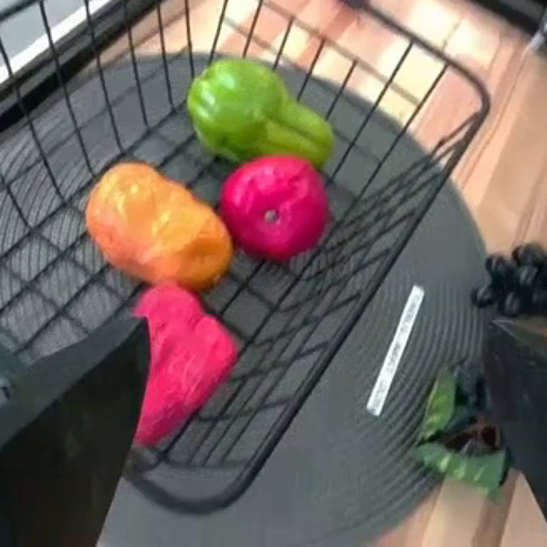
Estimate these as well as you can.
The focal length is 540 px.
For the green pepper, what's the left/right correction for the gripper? 2.9cm left.
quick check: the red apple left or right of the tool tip Left.
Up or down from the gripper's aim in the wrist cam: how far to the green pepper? 2.4cm up.
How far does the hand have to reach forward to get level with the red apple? 21.8cm.
